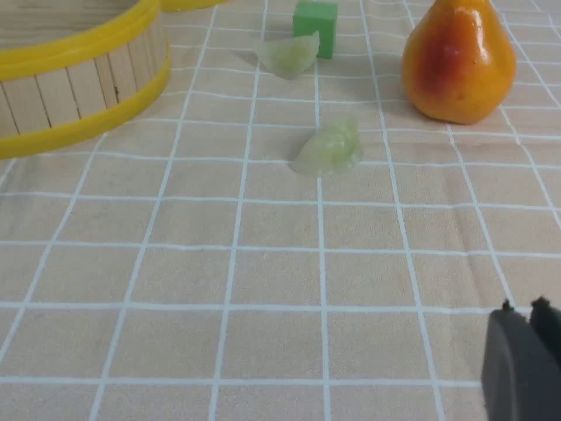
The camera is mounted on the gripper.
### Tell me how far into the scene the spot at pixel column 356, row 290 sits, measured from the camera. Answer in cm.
27.2 centimetres.

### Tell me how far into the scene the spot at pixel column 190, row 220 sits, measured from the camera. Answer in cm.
31.0 centimetres.

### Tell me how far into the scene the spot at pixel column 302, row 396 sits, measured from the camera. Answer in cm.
22.9 centimetres.

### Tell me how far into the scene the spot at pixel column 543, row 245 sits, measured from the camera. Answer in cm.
29.8 centimetres.

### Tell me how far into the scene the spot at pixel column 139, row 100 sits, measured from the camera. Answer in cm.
38.7 centimetres.

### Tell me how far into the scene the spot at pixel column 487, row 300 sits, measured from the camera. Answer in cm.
26.8 centimetres.

